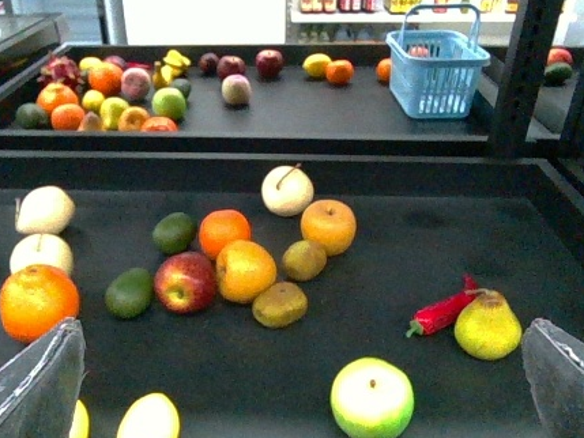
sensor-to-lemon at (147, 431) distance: 0.512 meters
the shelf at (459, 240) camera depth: 0.898 meters
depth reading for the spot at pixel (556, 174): 0.981 meters
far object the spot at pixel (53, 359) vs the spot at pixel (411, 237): the spot at pixel (411, 237)
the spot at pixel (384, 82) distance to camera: 1.633 meters
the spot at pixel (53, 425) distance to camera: 0.085 meters
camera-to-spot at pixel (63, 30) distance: 1.800 meters
